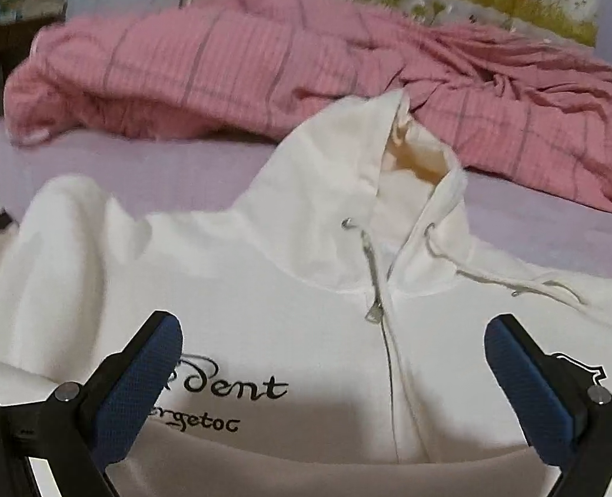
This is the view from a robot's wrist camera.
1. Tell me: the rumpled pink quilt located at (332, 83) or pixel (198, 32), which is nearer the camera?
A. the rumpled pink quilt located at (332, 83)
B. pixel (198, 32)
B.
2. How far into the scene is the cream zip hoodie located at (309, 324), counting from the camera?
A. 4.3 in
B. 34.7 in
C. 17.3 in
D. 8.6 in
D.
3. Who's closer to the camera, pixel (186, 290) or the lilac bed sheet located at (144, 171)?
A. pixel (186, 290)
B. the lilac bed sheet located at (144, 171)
A.
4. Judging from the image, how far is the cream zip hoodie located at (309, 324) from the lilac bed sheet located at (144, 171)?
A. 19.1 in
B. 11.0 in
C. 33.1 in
B.
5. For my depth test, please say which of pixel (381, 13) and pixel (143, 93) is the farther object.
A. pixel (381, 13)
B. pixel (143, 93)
A.
